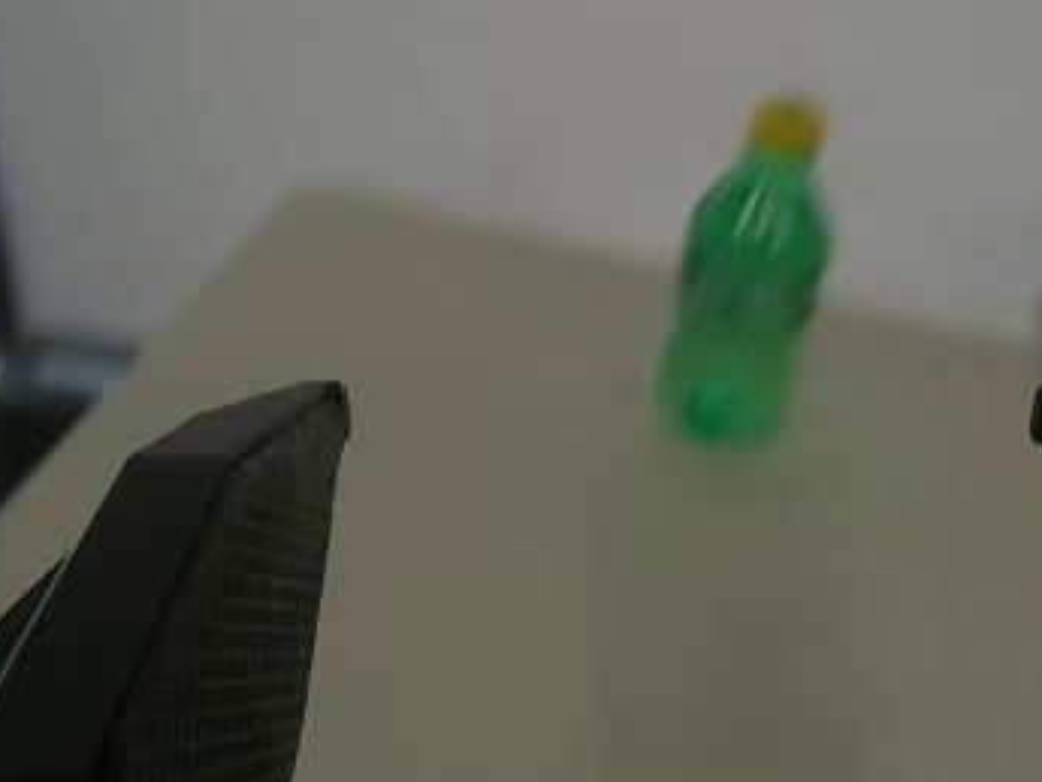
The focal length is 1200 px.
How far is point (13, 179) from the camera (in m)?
0.833
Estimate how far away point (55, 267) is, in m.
0.861
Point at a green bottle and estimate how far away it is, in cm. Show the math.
Pixel: (750, 279)
Edge pixels: (708, 442), (795, 96)
Size in pixels = √((795 − 708)² + (442 − 96)²) = 357 px
Physical size ≈ 16.3 cm
Depth = focal length × physical size / size in pixels = 1200 × 16.3 / 357 = 54.8 cm
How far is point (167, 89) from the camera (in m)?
0.783
